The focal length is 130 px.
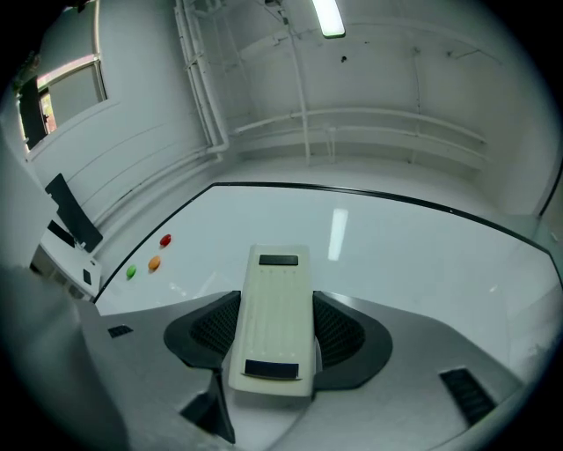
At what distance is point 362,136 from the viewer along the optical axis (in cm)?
123.1

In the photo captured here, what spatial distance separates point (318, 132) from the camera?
1395 millimetres

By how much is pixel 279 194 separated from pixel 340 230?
0.505 ft

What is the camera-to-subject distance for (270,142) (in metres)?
1.875

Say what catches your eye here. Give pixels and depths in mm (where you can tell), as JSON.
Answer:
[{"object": "eraser", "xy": [274, 316], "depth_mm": 78}, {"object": "board", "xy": [423, 256]}]

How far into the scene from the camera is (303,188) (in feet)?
0.901

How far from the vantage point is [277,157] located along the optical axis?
82.12 inches

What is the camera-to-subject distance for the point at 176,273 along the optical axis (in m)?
0.167

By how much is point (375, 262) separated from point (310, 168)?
1524 mm

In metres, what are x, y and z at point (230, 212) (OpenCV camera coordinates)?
(-0.103, -0.028, 0.262)

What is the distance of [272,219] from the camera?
0.217 m

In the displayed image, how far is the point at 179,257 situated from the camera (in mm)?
191

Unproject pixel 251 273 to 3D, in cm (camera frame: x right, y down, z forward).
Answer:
(-2.2, 3.5, 9.6)

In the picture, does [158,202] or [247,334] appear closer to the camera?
[247,334]

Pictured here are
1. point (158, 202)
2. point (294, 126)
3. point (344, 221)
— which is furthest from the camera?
point (294, 126)

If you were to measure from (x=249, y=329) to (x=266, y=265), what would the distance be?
46 millimetres

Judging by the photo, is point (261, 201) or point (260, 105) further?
point (260, 105)

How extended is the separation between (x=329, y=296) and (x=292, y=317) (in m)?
0.028
